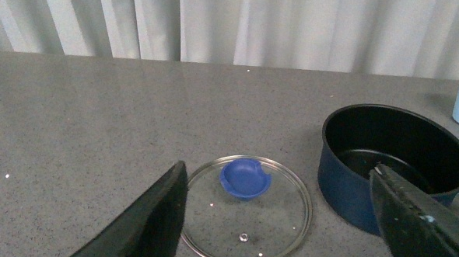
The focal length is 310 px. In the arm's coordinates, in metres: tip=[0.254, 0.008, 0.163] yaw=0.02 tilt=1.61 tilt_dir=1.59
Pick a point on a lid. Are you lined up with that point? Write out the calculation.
Lid: pixel (245, 209)
Spot straight below the gripper: below the picture
Gap right in the picture ~ -0.005 m
Gap up in the picture ~ 0.202 m
Picture right, in the arm's axes = (cos(yaw), sin(yaw)) = (cos(0.02), sin(0.02)) = (1.000, 0.020)
Picture up, in the arm's axes = (-sin(yaw), cos(yaw)) = (-0.020, 1.000)
Move = gap right * picture right + gap up * picture up = -0.005 * (1.000, 0.020) + 0.202 * (-0.020, 1.000) = (-0.009, 0.202) m
New position = tip + move = (0.254, 0.008) + (-0.009, 0.202) = (0.245, 0.210) m
Length of the move = sqrt((-0.009)**2 + 0.202**2) = 0.202 m
Lined up (within 0.02 m)? 0.202 >= 0.02, so no
